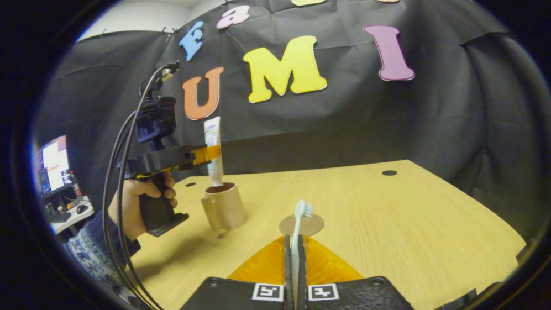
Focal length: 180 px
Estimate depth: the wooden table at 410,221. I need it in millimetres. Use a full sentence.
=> The camera is separated from the wooden table at 410,221 by 243 mm.
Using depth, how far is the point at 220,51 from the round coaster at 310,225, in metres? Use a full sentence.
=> The direct distance between the point at 220,51 and the round coaster at 310,225 works out to 1.064 m.
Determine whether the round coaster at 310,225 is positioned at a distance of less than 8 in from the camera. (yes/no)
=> No
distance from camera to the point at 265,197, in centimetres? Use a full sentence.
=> Seen from the camera, the point at 265,197 lies at a depth of 54.3 cm.
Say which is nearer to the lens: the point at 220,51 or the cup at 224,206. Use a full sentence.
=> Out of the point at 220,51 and the cup at 224,206, closest to the camera is the cup at 224,206.
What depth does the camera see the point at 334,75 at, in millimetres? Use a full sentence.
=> The range from the camera to the point at 334,75 is 624 mm.
